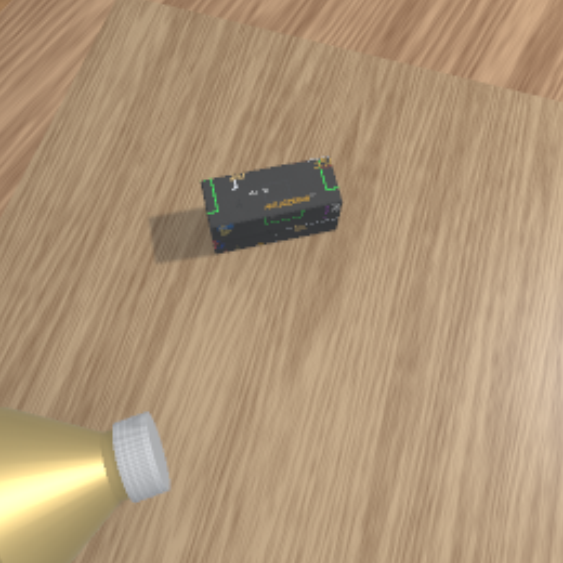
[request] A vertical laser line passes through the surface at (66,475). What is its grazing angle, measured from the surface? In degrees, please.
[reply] Approx. 57 deg.
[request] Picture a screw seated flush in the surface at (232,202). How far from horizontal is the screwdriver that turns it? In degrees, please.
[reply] Approx. 90 deg.
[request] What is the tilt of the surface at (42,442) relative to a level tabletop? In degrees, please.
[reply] Approx. 46 deg.
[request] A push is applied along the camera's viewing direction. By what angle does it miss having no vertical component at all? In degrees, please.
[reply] Approx. 71 deg.
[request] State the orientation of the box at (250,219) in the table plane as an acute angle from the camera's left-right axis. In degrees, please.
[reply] Approx. 13 deg.
